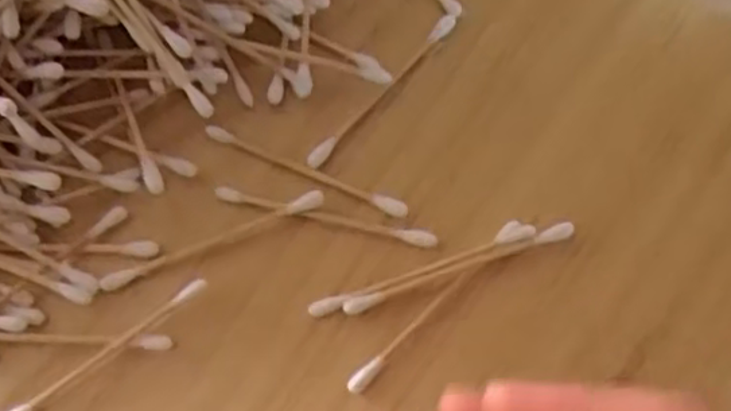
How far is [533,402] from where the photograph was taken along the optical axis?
0.204 m

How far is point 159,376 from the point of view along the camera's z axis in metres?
0.266

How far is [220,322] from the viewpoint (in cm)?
26.9

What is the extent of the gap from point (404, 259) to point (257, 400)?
60mm

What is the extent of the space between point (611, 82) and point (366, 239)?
96 millimetres

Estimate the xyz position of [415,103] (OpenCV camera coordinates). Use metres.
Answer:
(0.016, -0.033, 0.290)

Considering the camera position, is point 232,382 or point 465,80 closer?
point 232,382

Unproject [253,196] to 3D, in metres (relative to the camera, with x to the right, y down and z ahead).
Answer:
(-0.035, -0.003, 0.283)

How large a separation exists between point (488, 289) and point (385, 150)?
0.181ft

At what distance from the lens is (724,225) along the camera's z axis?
273 millimetres

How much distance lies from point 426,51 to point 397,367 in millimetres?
105

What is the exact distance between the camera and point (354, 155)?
0.286 metres

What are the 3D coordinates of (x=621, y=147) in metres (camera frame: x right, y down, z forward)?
(0.082, -0.018, 0.284)

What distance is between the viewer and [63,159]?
28.6 centimetres

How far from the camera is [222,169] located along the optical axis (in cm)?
28.7

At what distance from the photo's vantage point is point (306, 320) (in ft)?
0.878

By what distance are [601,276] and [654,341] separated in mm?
24

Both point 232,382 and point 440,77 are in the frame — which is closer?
point 232,382

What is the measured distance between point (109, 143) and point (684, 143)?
0.605 ft

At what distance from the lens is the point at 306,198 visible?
279 millimetres

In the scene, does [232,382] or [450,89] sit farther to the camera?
[450,89]
